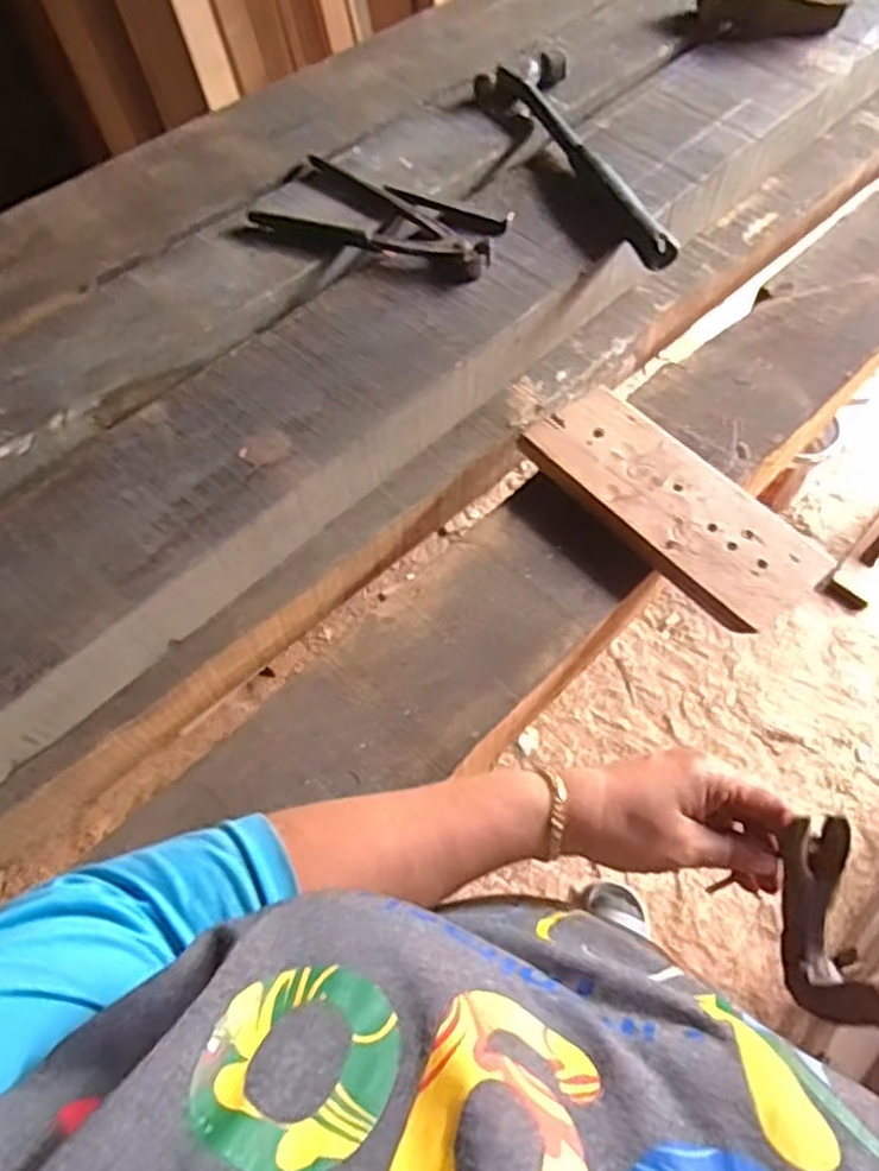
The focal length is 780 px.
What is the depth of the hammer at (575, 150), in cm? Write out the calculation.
Edges: (479, 73), (673, 263)
Actual span across the view ≈ 26.1 cm
Span in the image = √((673 - 479)² + (263 - 73)²) = 272 px
Depth = focal length × actual span / span in the image = 780 × 26.1 / 272 = 74.8 cm
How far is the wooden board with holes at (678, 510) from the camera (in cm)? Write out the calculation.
Edges: (557, 412), (800, 604)
Actual span across the view ≈ 25.4 cm
Span in the image = √((800 - 557)² + (604 - 412)²) = 310 px
Depth = focal length × actual span / span in the image = 780 × 25.4 / 310 = 63.9 cm
